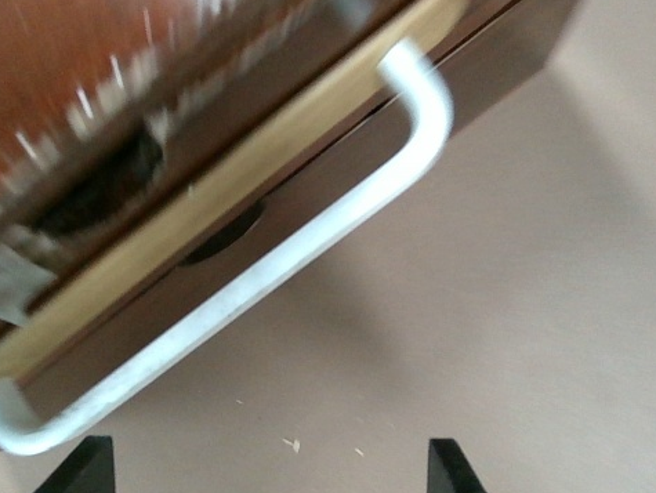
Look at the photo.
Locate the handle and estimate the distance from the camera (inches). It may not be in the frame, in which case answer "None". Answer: (272, 279), 6in
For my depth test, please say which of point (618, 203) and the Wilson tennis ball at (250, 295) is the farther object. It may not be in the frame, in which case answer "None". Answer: None
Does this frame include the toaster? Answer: No
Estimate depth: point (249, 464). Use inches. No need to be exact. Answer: About 12in.
